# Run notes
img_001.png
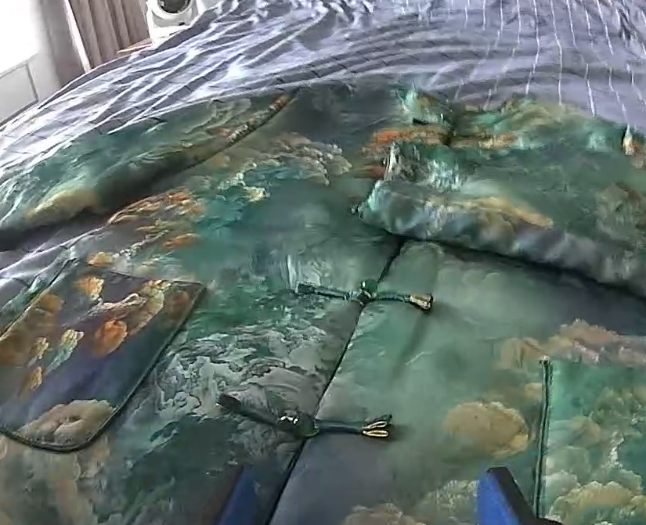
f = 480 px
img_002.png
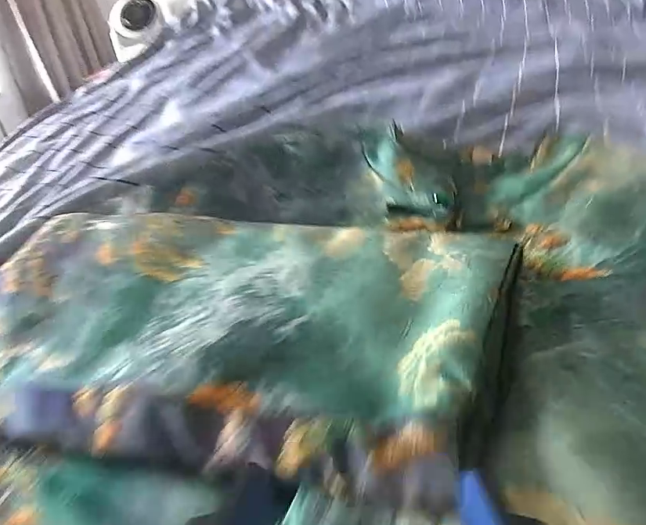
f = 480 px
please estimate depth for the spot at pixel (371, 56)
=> approximately 703 millimetres
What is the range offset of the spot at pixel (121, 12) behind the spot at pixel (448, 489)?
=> approximately 1598 millimetres
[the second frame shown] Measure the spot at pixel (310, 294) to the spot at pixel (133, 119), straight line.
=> approximately 602 millimetres
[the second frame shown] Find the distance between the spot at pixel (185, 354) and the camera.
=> approximately 214 millimetres
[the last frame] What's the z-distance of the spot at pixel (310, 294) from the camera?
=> approximately 226 millimetres
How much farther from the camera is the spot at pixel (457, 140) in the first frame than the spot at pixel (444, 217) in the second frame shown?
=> 174 millimetres
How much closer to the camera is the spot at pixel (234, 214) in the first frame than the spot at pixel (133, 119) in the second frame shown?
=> 317 millimetres
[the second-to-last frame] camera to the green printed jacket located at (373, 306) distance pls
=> approximately 264 millimetres
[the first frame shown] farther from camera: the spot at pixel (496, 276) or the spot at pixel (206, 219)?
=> the spot at pixel (206, 219)
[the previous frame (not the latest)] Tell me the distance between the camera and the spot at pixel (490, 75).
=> approximately 709 millimetres
